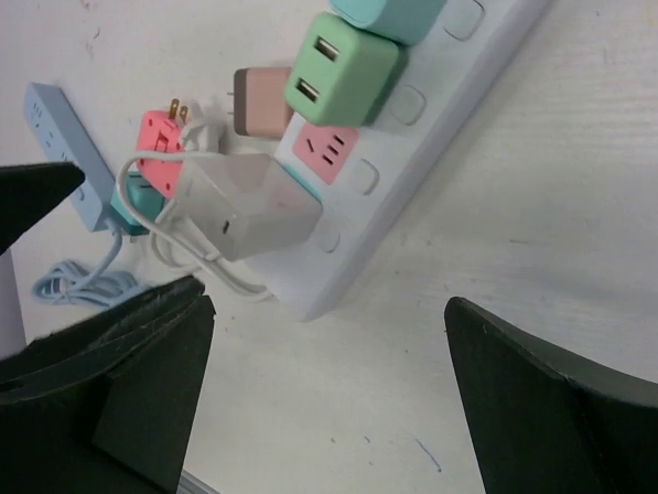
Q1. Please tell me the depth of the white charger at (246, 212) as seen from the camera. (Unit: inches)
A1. 8.0 in or so.

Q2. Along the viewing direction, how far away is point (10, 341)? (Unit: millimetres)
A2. It's roughly 672 mm from the lens.

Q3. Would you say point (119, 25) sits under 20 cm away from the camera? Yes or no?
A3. no

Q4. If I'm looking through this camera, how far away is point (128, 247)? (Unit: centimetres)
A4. Point (128, 247) sits about 43.3 cm away.

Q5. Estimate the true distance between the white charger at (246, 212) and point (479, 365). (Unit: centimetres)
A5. I get 12.8 cm.

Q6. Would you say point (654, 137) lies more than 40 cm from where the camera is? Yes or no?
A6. no

